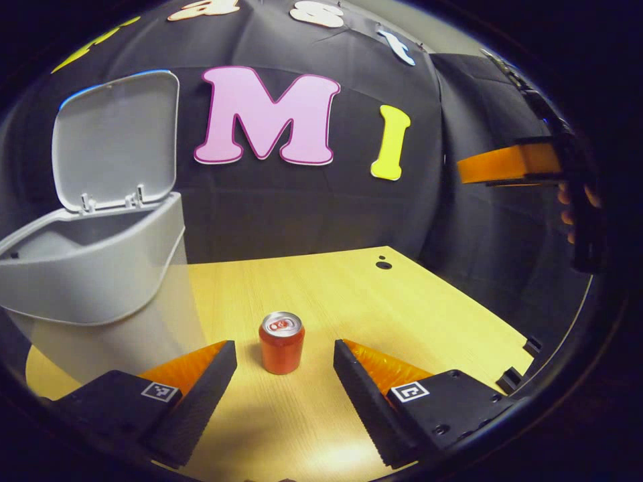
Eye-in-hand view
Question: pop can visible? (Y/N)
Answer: Y

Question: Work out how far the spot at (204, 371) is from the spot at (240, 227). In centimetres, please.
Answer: about 52.0cm

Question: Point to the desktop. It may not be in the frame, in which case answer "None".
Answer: (392, 301)

